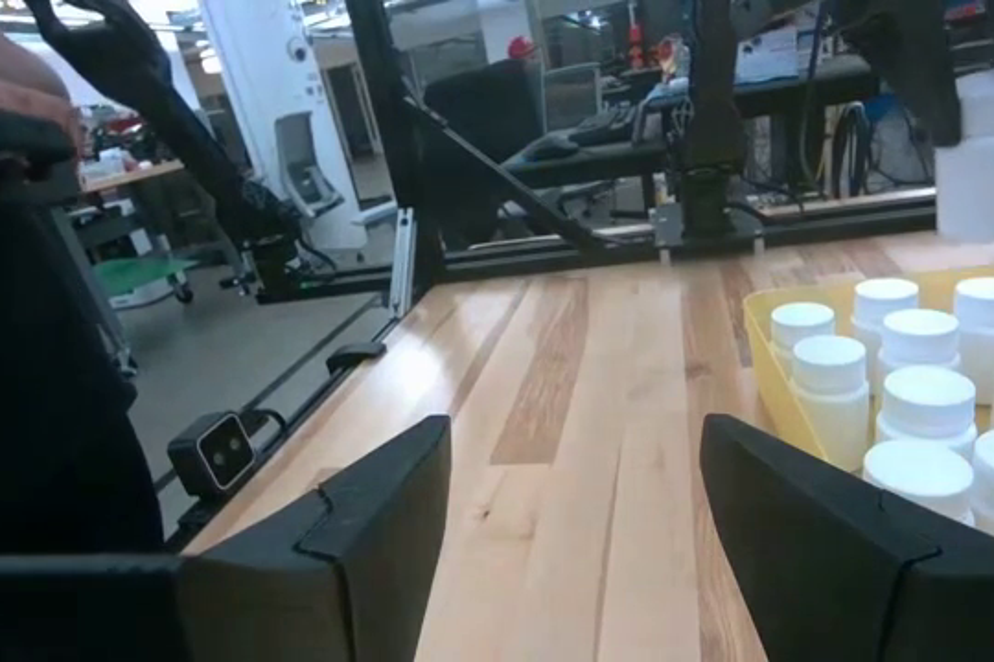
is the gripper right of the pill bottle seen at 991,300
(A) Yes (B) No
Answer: B
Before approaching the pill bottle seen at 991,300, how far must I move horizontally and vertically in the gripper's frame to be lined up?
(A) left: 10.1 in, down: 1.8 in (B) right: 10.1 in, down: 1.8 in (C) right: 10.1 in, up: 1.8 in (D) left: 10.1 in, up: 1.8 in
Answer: B
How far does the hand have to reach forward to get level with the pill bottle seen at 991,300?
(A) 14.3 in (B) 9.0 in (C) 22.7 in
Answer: B
